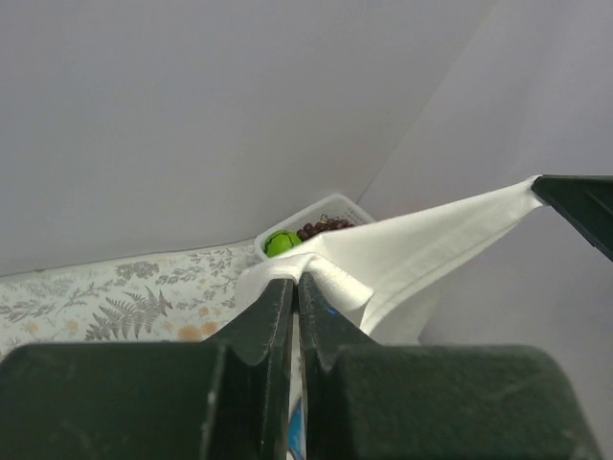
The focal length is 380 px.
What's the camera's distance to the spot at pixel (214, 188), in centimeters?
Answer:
74.5 centimeters
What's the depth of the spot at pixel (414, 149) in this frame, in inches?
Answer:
35.0 inches
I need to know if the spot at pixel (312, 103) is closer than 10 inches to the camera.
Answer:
no
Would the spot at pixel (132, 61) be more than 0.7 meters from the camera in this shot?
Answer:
no
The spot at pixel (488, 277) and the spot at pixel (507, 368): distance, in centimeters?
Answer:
84.3 centimeters
